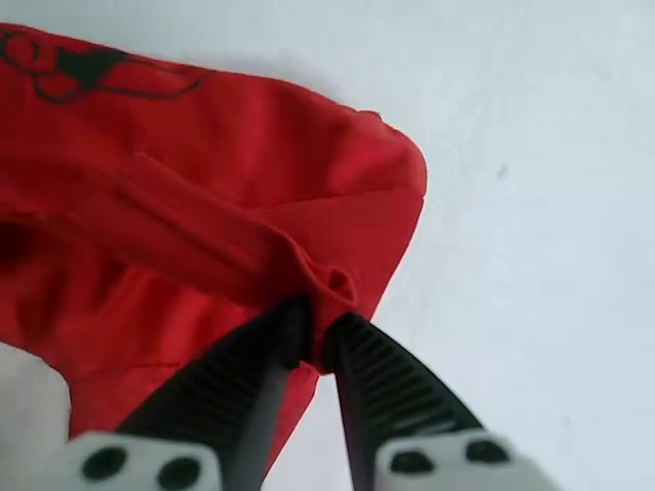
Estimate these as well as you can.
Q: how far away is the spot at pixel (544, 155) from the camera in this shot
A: 0.282 metres
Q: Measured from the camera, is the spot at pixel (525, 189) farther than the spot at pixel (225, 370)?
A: Yes
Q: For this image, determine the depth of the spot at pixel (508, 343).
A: 0.284 metres
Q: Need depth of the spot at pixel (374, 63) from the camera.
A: 0.265 metres
